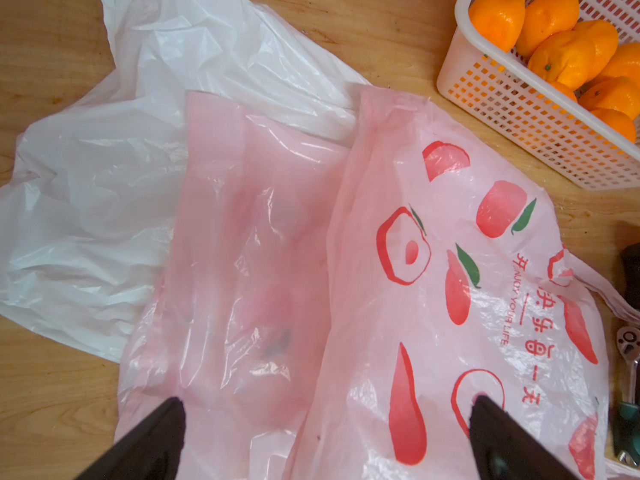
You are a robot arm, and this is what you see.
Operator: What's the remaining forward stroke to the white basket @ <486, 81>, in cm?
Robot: approximately 31.1 centimetres
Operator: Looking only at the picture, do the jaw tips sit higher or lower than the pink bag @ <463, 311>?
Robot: lower
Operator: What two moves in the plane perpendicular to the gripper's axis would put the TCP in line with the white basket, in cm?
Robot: 18.2 centimetres right, 9.9 centimetres up
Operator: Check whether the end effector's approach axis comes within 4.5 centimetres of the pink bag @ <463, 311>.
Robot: nope
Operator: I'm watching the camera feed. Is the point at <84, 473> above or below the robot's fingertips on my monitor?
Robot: below
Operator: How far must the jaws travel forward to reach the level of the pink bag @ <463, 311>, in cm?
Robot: approximately 10.6 centimetres
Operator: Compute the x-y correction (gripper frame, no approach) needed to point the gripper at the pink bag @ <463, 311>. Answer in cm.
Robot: 10.0 centimetres right, 4.6 centimetres down
